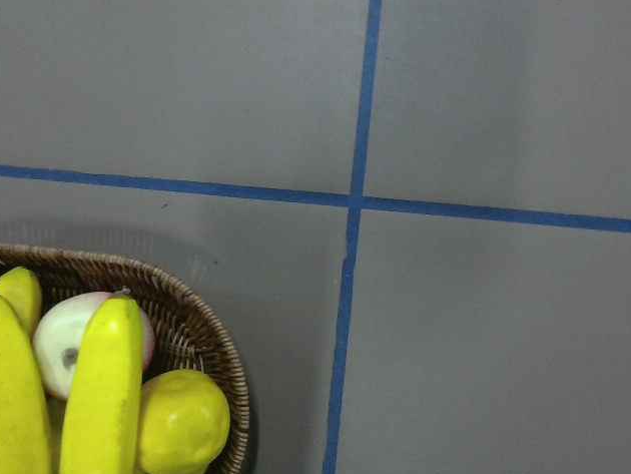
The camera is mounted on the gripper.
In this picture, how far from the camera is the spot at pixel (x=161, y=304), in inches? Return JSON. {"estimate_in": 14.7}
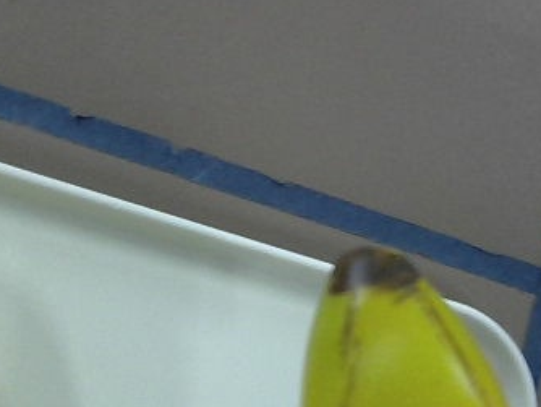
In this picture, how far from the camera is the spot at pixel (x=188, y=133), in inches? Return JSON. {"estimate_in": 9.7}
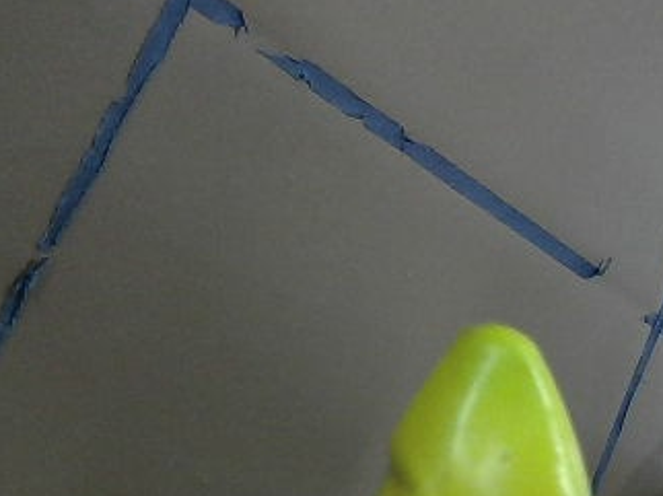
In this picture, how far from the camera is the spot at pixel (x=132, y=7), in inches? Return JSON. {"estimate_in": 13.1}
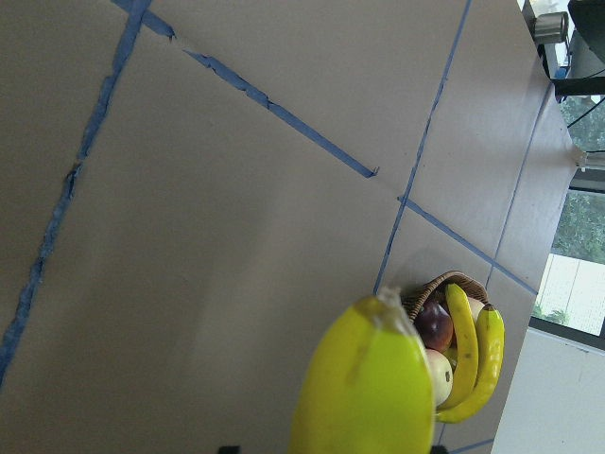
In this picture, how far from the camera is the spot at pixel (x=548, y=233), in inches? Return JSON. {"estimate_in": 44.8}
